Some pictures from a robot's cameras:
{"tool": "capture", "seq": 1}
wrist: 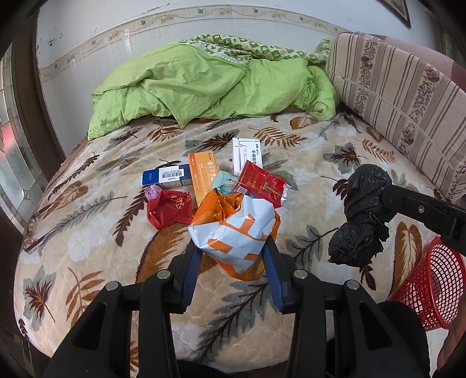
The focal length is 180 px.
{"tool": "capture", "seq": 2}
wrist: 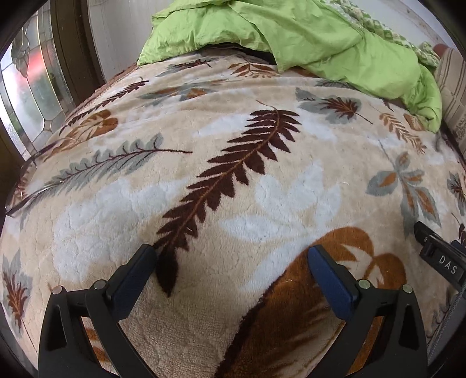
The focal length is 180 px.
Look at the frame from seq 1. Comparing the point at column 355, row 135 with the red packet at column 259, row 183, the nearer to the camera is the red packet at column 259, row 183.
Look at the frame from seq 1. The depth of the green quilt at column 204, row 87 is 0.534 m.
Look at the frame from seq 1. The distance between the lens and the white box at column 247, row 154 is 0.316 m.
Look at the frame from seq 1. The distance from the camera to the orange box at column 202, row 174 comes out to 0.291 m.
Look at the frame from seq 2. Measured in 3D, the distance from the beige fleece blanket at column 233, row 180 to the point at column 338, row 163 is 0.113 m.
